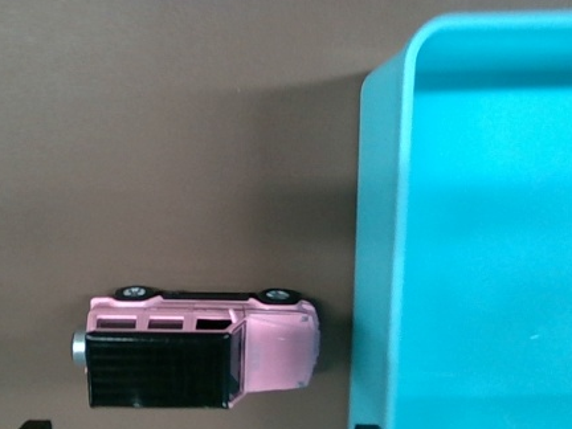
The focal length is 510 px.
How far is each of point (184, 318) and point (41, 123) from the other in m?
0.128

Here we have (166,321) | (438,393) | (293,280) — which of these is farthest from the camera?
(438,393)

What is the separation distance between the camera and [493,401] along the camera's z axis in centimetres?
32.4

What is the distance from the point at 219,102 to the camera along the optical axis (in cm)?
27.3

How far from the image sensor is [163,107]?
0.270 meters

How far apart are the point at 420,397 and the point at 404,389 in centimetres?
1.2

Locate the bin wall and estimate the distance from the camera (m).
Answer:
(378, 272), 0.227 m

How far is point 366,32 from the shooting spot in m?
0.275

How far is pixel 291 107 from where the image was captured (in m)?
0.278

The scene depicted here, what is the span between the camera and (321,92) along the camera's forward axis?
0.278 metres

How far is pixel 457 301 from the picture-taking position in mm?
309

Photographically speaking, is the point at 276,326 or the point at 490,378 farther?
the point at 490,378

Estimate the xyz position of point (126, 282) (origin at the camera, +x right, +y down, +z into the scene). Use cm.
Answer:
(-9.2, 3.9, 28.6)

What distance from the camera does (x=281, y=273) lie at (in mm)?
295

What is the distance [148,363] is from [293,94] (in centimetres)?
15.7

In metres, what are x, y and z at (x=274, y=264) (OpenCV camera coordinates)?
(-0.007, 0.029, 0.294)

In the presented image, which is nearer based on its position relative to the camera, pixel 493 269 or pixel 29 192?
pixel 29 192

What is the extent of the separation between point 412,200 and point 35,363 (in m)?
0.240
